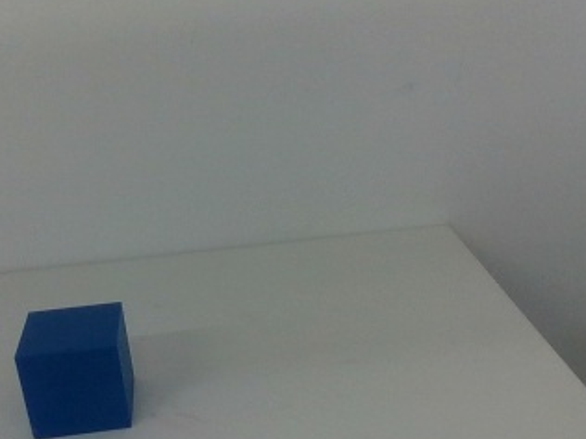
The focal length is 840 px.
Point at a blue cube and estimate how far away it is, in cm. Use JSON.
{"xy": [71, 352], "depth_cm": 42.8}
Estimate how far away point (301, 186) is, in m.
0.657
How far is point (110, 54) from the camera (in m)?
0.599
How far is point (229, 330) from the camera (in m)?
0.546
